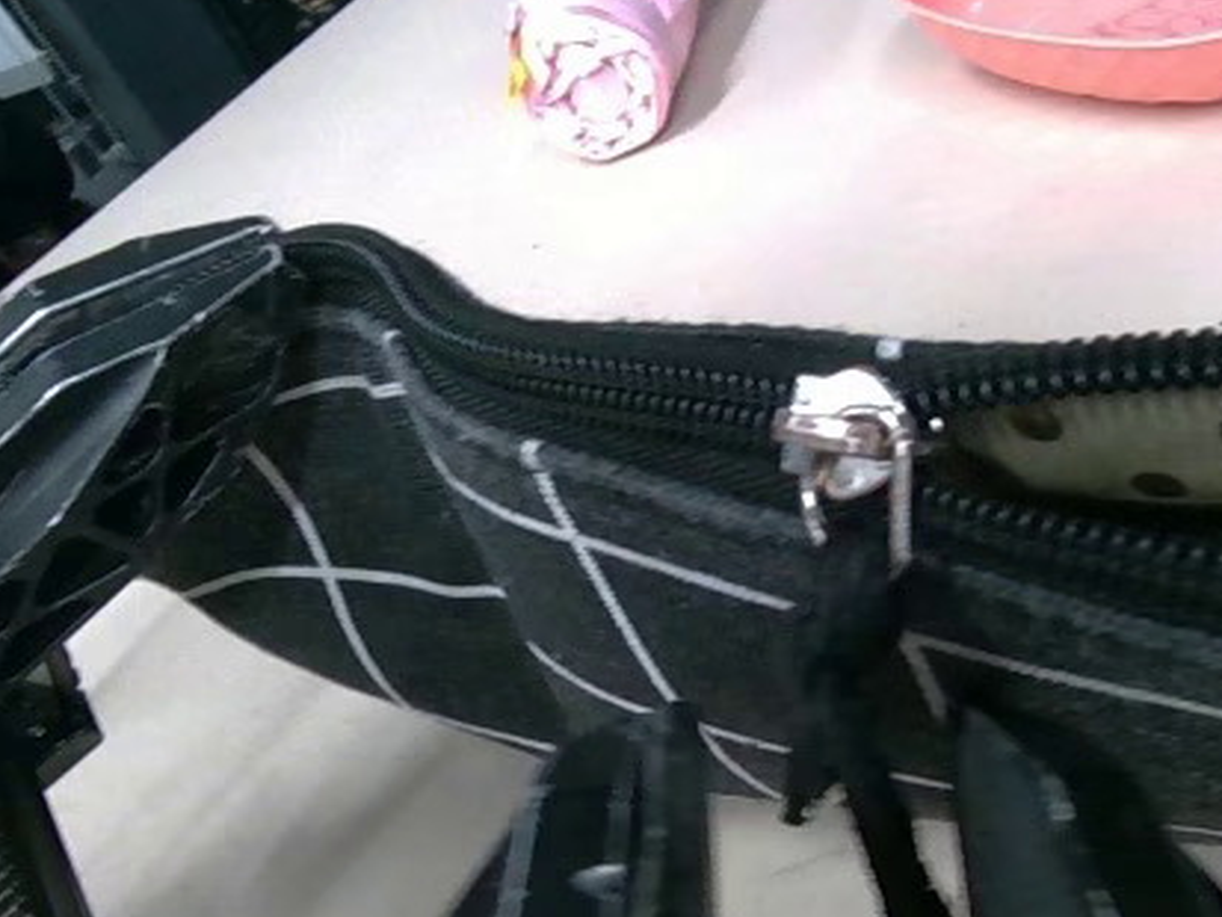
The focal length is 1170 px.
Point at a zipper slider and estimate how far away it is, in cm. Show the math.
Position in the image: (847, 427)
Edges: (786, 465), (913, 472)
Apparent span = √((913 - 786)² + (472 - 465)²) = 127 px
Real span ≈ 1.0 cm
Distance from the camera = focal length · real span / apparent span = 1170 · 1.0 / 127 = 9.2 cm
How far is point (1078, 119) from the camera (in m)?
0.302
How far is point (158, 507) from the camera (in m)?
0.147
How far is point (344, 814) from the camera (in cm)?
23.9
